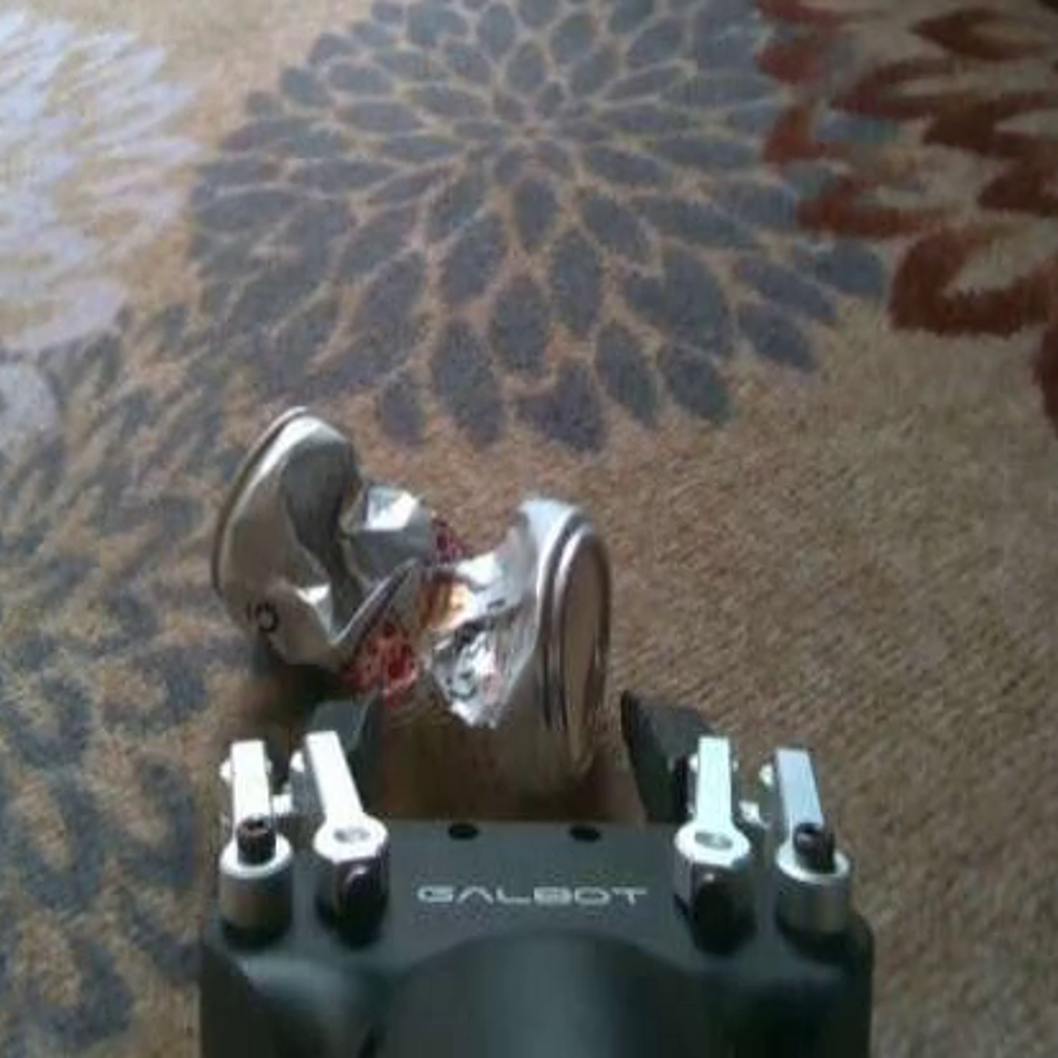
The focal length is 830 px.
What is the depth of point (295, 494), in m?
0.229
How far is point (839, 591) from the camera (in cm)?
24.2
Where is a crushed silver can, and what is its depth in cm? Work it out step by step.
Pixel: (336, 566)
Opposite edges: (236, 479), (605, 679)
Size in the image = √((605 − 236)² + (679 − 479)²) = 420 px
Actual size ≈ 10.7 cm
Depth = focal length × actual size / size in the image = 830 × 10.7 / 420 = 21.1 cm
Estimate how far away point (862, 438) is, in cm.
27.4
